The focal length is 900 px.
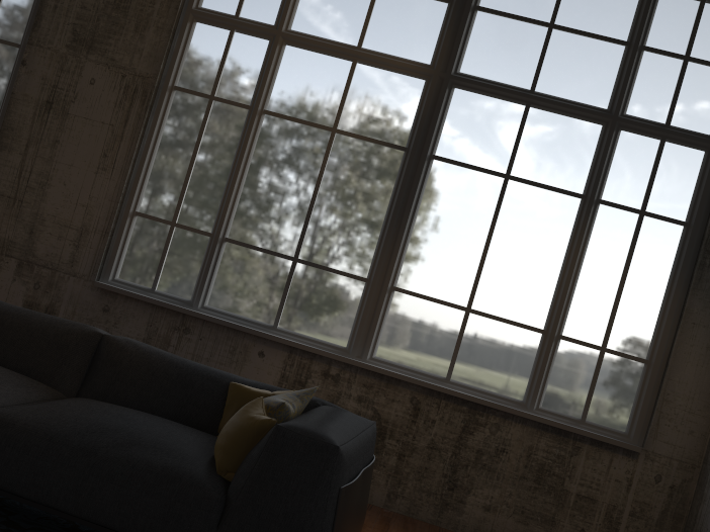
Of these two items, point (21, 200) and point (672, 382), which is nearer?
point (672, 382)

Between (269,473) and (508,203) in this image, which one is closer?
(269,473)

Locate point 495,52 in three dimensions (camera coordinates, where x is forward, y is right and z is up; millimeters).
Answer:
(6815, 1055, 1613)

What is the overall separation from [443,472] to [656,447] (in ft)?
4.96

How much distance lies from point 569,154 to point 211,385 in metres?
3.62

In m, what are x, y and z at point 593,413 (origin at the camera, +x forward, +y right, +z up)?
(6.50, 1.72, -1.06)

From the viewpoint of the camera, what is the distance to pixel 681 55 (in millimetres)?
6655

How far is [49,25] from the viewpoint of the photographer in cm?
715

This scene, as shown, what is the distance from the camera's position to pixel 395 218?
6746mm

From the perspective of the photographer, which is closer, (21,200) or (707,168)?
(707,168)

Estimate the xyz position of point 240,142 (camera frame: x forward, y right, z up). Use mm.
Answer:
(6956, -892, 961)

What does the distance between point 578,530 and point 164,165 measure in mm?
4125

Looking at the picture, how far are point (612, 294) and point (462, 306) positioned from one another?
1082 mm

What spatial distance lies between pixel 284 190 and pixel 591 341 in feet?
8.35

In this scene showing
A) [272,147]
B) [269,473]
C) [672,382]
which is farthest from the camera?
[272,147]

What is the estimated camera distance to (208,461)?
353cm

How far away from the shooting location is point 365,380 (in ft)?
21.7

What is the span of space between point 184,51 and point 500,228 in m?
2.83

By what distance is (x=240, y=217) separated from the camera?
6913 millimetres

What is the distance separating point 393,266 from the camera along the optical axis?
22.0 feet

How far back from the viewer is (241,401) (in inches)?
160

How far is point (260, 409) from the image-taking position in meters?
3.57

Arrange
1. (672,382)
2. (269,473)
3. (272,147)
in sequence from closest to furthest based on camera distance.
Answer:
(269,473), (672,382), (272,147)
